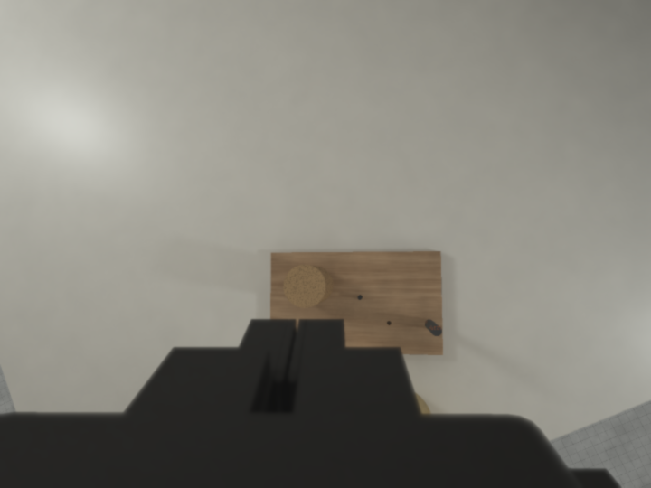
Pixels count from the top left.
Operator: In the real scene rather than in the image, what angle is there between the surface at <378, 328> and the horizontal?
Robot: around 0 deg
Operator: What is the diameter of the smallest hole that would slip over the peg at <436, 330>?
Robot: around 1 cm
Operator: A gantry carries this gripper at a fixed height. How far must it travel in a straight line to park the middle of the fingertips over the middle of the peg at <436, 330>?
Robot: around 9 cm
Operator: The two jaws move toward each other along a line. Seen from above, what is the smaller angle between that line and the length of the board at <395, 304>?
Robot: around 0 deg
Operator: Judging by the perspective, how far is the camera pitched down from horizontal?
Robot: around 81 deg
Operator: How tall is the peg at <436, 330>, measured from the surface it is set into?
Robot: around 6 cm
